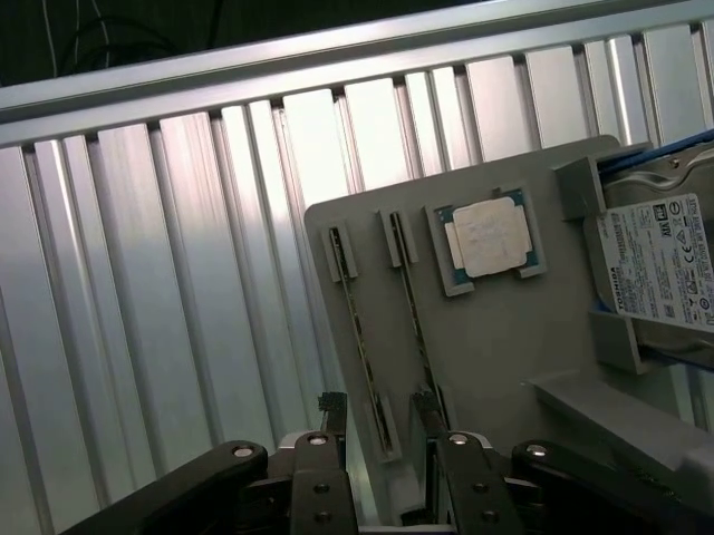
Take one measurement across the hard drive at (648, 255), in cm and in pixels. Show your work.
Physical span ~ 9.8 cm
Edges: (648, 162), (648, 346)
Span in the image = 346 - 162 = 184 px
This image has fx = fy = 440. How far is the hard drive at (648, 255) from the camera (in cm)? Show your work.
Depth = focal length * physical span / span in the image = 440 * 9.8 / 184 = 23.4 cm
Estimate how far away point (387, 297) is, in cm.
27.4
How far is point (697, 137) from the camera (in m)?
0.184
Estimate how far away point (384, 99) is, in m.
0.282
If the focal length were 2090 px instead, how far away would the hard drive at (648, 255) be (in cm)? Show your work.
Depth = focal length * physical span / span in the image = 2090 * 9.8 / 184 = 111.3 cm
